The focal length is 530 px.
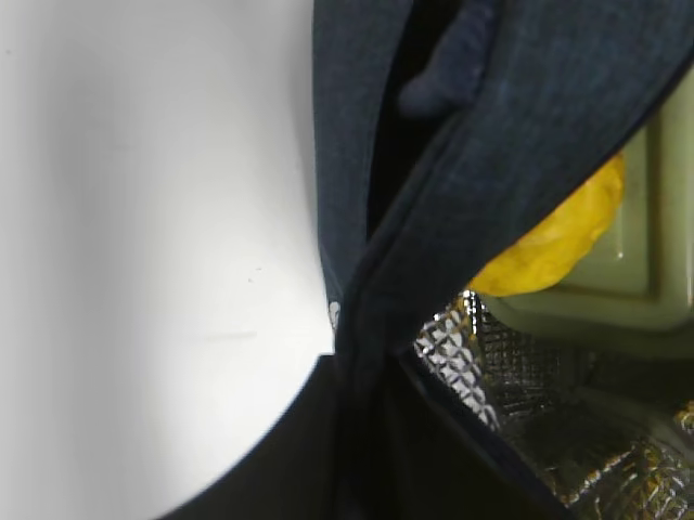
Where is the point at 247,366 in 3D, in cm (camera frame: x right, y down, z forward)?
(-5.4, 6.8, 28.9)

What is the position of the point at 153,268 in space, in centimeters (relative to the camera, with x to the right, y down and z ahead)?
(-10.1, 1.3, 27.8)

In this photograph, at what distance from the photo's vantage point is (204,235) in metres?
0.277

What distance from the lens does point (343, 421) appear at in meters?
0.089

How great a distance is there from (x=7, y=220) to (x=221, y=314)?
4.54 inches

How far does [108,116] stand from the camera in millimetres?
265

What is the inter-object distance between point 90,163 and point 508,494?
25.8cm

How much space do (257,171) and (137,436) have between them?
0.156m

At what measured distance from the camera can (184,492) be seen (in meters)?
0.295

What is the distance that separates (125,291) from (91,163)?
0.067 meters

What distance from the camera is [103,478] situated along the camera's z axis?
289 mm

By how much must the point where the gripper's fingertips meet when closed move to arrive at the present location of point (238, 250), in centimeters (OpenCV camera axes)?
(-6.0, -3.1, 15.9)

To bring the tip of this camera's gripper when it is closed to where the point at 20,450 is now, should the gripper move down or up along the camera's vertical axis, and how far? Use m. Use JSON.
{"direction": "down", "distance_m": 0.076}

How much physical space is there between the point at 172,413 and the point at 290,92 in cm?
18.1

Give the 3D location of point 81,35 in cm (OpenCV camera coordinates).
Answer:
(-12.7, -9.9, 25.8)

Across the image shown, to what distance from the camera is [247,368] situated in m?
0.289

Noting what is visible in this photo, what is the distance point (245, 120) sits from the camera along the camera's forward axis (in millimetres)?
269

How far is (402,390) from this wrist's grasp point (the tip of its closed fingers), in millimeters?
27

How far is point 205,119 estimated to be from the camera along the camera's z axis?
0.268 metres

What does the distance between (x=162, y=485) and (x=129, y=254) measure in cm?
12.8

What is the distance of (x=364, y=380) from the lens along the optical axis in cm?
10.2

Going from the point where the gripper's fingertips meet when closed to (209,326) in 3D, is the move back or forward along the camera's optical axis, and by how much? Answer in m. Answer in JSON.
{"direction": "forward", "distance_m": 0.165}
